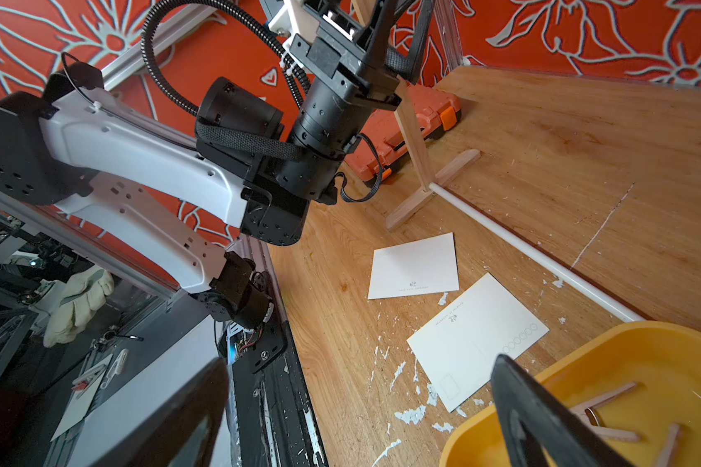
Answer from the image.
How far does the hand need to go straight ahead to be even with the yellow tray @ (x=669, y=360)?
10.2 cm along the approach axis.
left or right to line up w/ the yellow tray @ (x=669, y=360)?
Confirmed: right.
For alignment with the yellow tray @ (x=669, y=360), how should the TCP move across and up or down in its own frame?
Move 26.7 cm right and 12.8 cm down.
